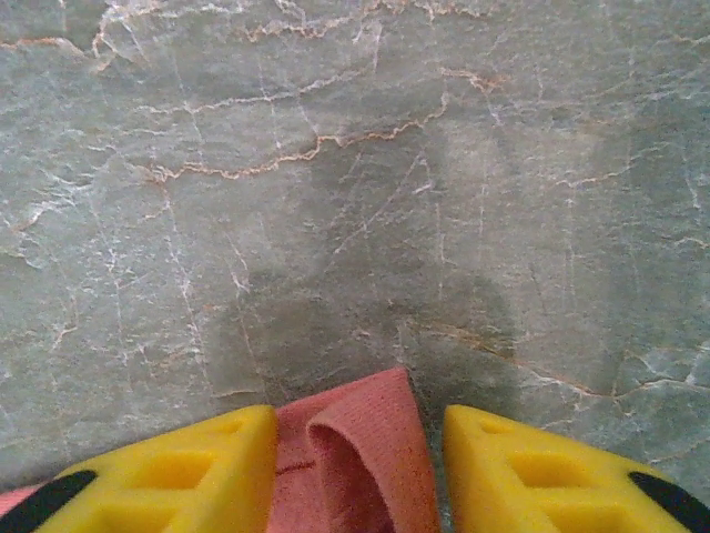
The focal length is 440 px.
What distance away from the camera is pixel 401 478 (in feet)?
0.257

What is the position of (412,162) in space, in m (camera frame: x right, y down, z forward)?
(0.011, -0.020, 0.087)

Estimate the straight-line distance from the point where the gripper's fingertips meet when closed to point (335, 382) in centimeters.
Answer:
1.1

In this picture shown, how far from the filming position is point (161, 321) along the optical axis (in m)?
0.095

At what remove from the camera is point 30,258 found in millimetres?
92

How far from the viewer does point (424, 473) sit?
0.283ft

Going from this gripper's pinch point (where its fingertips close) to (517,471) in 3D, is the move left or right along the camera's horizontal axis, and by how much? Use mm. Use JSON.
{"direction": "right", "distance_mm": 25}

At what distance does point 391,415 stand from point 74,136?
8.4 centimetres

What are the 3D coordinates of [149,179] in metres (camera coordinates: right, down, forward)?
(-0.043, -0.017, 0.089)

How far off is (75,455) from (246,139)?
0.085 metres

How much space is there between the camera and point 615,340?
0.093 meters

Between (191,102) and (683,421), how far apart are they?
0.126 metres

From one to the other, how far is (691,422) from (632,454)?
1.5 centimetres

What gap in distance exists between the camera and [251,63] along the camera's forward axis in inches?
3.30

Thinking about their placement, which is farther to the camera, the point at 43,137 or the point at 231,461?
the point at 43,137

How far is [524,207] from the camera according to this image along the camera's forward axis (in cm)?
8.8

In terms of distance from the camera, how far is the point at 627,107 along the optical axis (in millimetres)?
84

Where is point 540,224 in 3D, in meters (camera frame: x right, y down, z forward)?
(0.037, -0.008, 0.089)

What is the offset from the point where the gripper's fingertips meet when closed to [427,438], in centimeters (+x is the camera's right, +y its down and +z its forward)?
(1.5, 0.5, 0.5)

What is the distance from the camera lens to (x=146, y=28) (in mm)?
83

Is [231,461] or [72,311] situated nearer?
[231,461]

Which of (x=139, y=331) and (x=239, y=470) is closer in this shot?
(x=239, y=470)

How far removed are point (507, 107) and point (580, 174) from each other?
0.79 inches

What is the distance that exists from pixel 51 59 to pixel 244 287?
0.058 m
